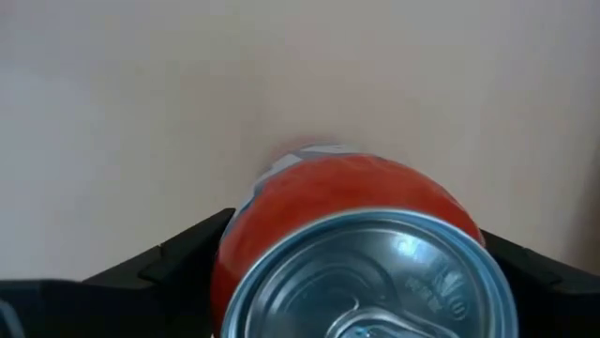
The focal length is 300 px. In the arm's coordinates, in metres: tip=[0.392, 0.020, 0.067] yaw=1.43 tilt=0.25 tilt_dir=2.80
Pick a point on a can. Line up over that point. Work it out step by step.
Can: pixel (354, 259)
Where the gripper would land: (333, 221)
Offset right in the picture ≈ -0.002 m
Offset up in the picture ≈ 0.004 m
Picture right, in the arm's axes = (cos(yaw), sin(yaw)) = (cos(1.43), sin(1.43)) = (0.140, 0.990)
Picture up, in the arm's axes = (-sin(yaw), cos(yaw)) = (-0.990, 0.140)
Move = offset right × picture right + offset up × picture up = -0.002 × (0.140, 0.990) + 0.004 × (-0.990, 0.140) = (-0.004, -0.001) m
Goal = tip + move = (0.392, 0.020) + (-0.004, -0.001) = (0.388, 0.019) m
Length of the move = √((-0.004)² + (-0.001)²) = 0.004 m
Lined up before moving (within 0.02 m)? 0.004 < 0.02, so yes
